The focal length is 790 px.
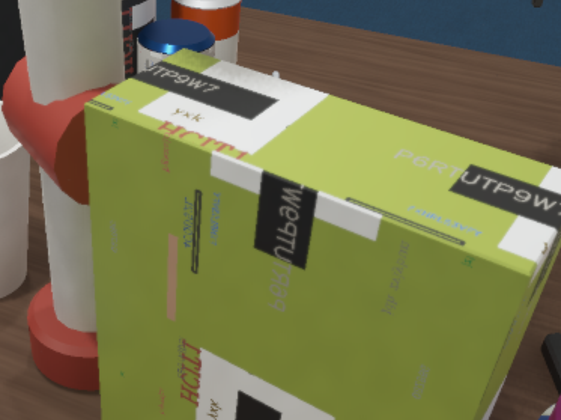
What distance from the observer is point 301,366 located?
0.292m

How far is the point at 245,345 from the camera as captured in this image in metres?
0.303

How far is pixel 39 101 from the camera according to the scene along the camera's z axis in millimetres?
358

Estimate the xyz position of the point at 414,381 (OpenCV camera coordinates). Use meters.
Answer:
(0.044, 0.057, 0.268)

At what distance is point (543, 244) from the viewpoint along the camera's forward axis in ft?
0.789

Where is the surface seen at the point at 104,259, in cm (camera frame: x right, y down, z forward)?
(-7.3, 2.1, 32.4)

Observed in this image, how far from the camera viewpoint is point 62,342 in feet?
1.393

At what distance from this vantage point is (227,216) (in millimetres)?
276

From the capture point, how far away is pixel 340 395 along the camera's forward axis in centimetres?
28.9

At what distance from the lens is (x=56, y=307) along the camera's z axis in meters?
0.435
